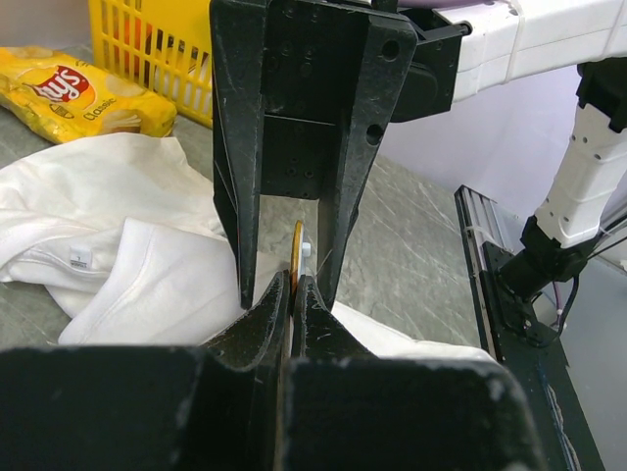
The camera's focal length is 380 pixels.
1. Tell me how far it is between the point at (294, 123) and the point at (318, 163). Answer in meters. A rough figure will do.
roughly 0.03 m
2. Tell me if the point at (197, 55) is nearer to the camera than 0.4 m. (yes/no)
no
3. How much further away from here is the point at (430, 169) than the point at (294, 123)? Answer in meters. A rough figure will do.
roughly 0.66 m
4. If you measured from the camera, would the point at (355, 426) or the point at (101, 310) be closer?
the point at (355, 426)
5. Tell me how far into the scene the point at (467, 202) sits, measured from the camera. Answer in meters. A rough figure will do.
roughly 0.80 m
6. What's the camera's distance to the point at (318, 163)? Answer in meters. A rough figure will do.
roughly 0.20 m
7. Give an estimate of the distance between the point at (197, 55) and the point at (467, 202). Answer in meters. A rough figure will do.
roughly 0.59 m
